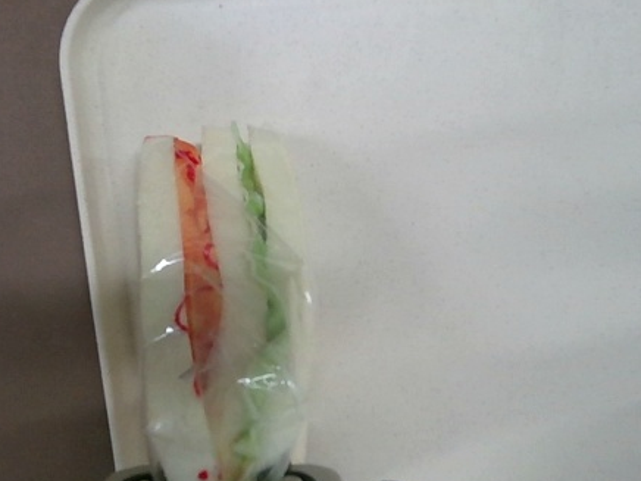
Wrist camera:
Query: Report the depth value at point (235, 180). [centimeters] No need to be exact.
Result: The distance from the camera to point (235, 180) is 20 centimeters.
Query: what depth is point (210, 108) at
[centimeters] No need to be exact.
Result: From where the picture was taken, point (210, 108) is about 22 centimeters away.
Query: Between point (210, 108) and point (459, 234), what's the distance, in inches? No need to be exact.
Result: The vector from point (210, 108) to point (459, 234) has a length of 4 inches.
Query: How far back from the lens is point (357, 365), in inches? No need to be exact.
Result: Point (357, 365) is at a depth of 9 inches.
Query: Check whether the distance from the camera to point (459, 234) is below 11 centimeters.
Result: no
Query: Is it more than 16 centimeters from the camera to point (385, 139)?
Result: yes
